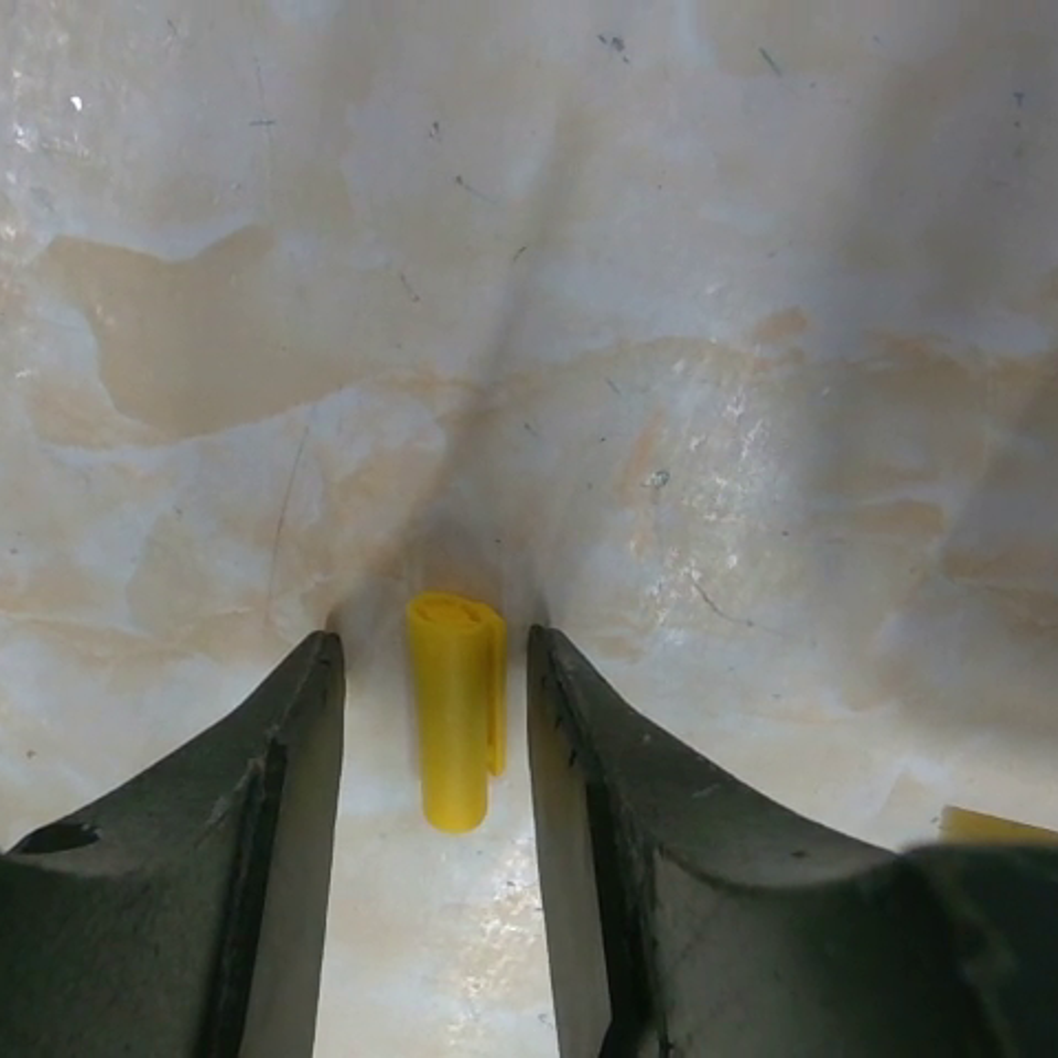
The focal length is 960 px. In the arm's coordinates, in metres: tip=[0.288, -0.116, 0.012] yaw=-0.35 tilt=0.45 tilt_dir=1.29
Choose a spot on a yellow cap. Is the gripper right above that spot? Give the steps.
Yellow cap: at (455, 627)
Going straight down, the gripper lands at: (434, 652)
Offset right in the image: about 0.003 m
Offset up in the image: about 0.007 m
Image right, in the arm's axes = (cos(yaw), sin(yaw)) = (cos(-0.35), sin(-0.35)) = (0.939, -0.343)
Image up, in the arm's axes = (-sin(yaw), cos(yaw)) = (0.343, 0.939)
Move = offset right * image right + offset up * image up = 0.003 * (0.939, -0.343) + 0.007 * (0.343, 0.939) = (0.005, 0.006) m
New position = tip + move = (0.288, -0.116) + (0.005, 0.006) = (0.293, -0.110) m
Distance to move = sqrt(0.005^2 + 0.006^2) = 0.008 m
Lined up (within 0.02 m)? 0.008 < 0.02, so yes
